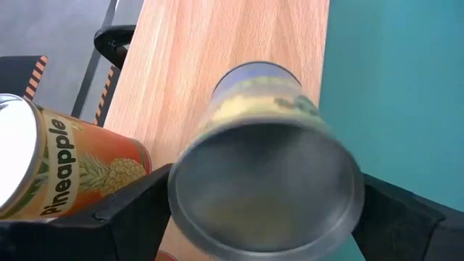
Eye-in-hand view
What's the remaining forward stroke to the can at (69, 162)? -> Estimated 19 mm.
